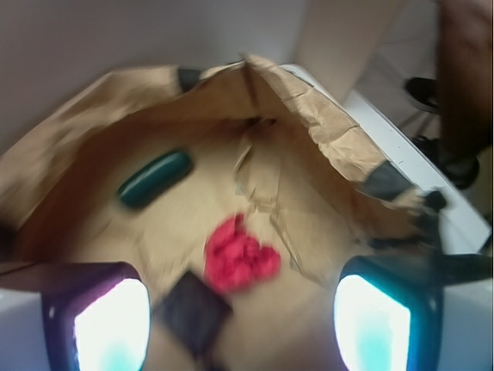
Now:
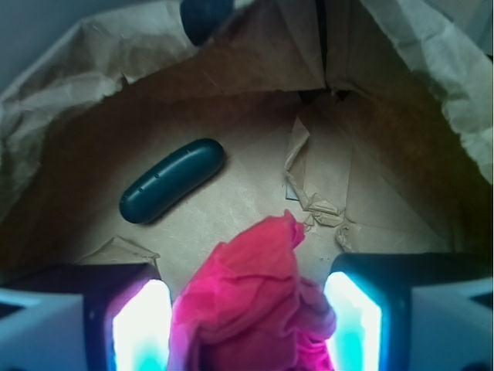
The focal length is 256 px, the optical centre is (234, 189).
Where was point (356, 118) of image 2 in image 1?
[284, 136]
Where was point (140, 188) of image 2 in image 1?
[132, 184]
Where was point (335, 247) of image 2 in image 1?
[270, 224]
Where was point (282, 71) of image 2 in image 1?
[229, 107]
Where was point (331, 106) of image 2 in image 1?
[266, 128]
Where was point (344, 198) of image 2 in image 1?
[276, 191]
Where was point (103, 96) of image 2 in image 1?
[114, 121]
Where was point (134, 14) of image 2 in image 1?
[141, 74]
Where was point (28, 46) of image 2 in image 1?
[68, 86]
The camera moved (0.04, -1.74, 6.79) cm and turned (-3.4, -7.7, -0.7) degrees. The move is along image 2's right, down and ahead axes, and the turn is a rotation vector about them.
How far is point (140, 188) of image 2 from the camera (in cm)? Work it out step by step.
Same point in image 1: (132, 184)
Lens distortion: small
Corrected for the turn = (132, 184) rotated by (3.4, 7.7, 0.7) degrees = (170, 168)
Disparity in x = 170 - 140 = 30 px
Pixels from centre = 170 - 234 = -64 px
Depth = (focal length * move right - pixels from centre * move ahead) / disparity = (256 * 0.04 - (-64) * 6.79) / 30 = (10.24 - (-434.56)) / 30 = 444.8 / 30 = 14.8 cm
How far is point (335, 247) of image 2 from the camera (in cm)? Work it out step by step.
Same point in image 1: (270, 224)
Lens distortion: small
Corrected for the turn = (270, 224) rotated by (3.4, 7.7, 0.7) degrees = (305, 210)
Disparity in y = 210 - 247 = -37 px
Pixels from centre = 210 - 189 = 21 px
Depth = (focal length * move down - pixels from centre * move ahead) / disparity = (256 * (-1.74) - 21 * 6.79) / (-37) = (-445.44 - 142.59) / (-37) = -588.03 / (-37) = 15.9 cm
